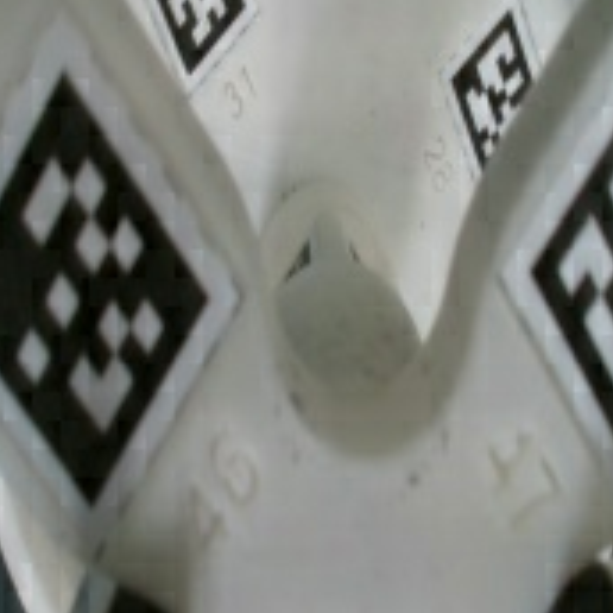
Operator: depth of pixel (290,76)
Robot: 13.6 centimeters.
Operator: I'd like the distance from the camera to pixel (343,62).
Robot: 13.6 centimeters.
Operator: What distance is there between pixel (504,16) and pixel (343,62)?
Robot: 3.9 centimeters.
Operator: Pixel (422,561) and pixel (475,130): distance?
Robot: 9.3 centimeters.
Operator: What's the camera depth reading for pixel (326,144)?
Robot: 14.0 centimeters.
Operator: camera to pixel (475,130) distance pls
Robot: 13.9 centimeters.
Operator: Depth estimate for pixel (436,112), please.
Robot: 13.8 centimeters.
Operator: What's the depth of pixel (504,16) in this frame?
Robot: 13.3 centimeters.
